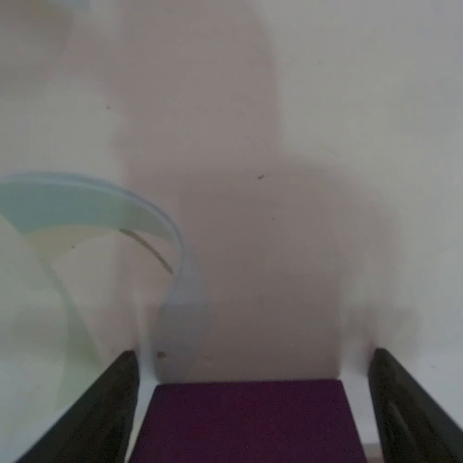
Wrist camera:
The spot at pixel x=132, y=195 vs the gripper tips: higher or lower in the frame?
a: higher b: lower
a
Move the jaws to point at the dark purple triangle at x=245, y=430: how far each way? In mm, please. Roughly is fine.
3 millimetres to the left and 2 millimetres down
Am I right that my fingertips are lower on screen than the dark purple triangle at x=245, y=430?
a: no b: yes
a
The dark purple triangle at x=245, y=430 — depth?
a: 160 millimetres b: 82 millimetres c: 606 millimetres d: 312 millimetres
b
